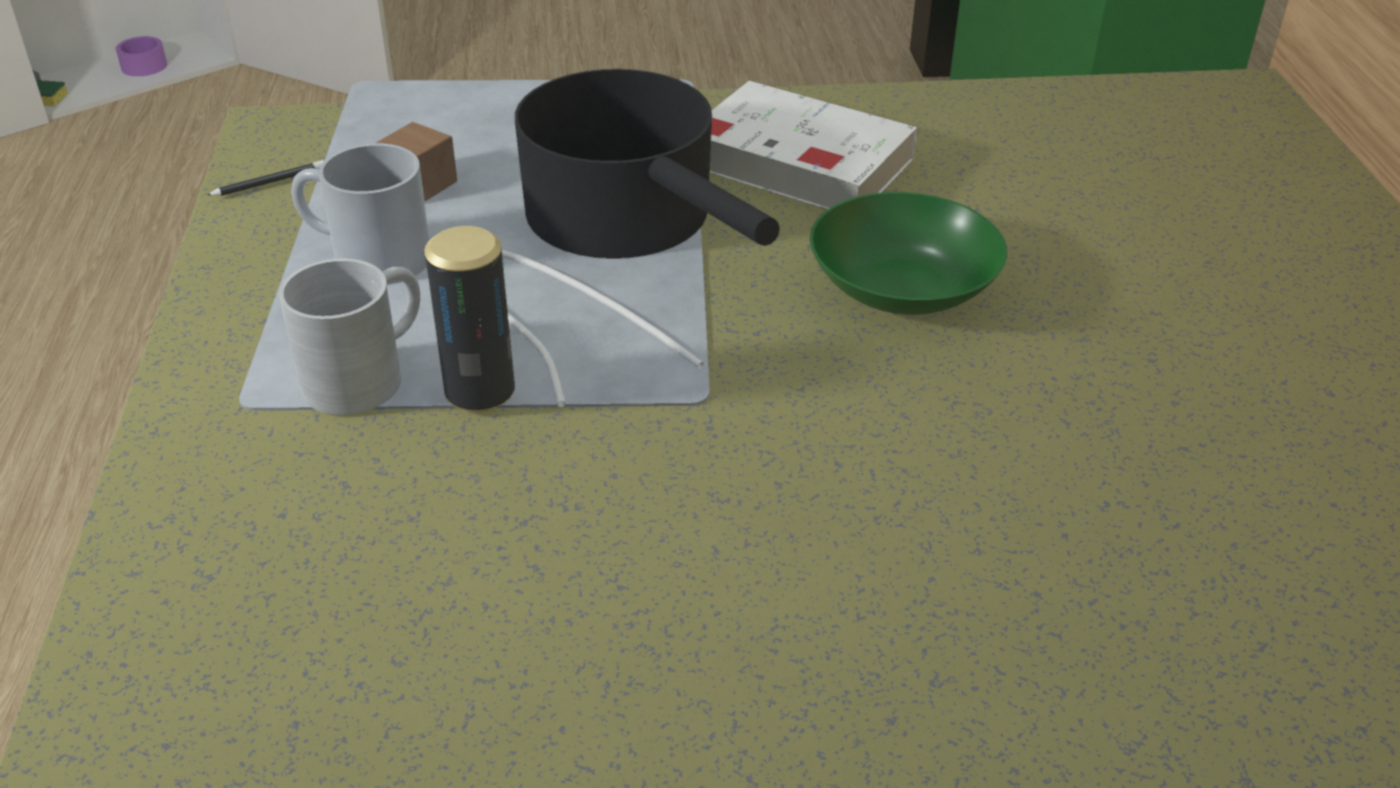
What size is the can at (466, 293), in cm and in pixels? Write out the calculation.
Physical size: about 13.9 cm
Endpoints: (460, 226), (479, 411)
Apparent size = sqrt((479 - 460)^2 + (411 - 226)^2) = 186 px
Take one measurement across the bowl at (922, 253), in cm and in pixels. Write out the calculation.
Physical size: about 15.9 cm
Endpoints: (813, 253), (1007, 253)
Apparent size = 1007 - 813 = 194 px
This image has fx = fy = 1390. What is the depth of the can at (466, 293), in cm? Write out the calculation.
Depth = focal length * physical size / apparent size = 1390 * 13.9 / 186 = 103.9 cm
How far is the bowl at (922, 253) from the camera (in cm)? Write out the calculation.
Depth = focal length * physical size / apparent size = 1390 * 15.9 / 194 = 113.9 cm
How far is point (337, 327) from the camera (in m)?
0.977
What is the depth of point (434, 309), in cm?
98.1
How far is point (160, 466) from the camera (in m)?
0.985
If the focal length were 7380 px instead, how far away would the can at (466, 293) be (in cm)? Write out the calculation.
Depth = focal length * physical size / apparent size = 7380 * 13.9 / 186 = 551.5 cm
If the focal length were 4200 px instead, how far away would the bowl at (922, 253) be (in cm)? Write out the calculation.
Depth = focal length * physical size / apparent size = 4200 * 15.9 / 194 = 344.2 cm
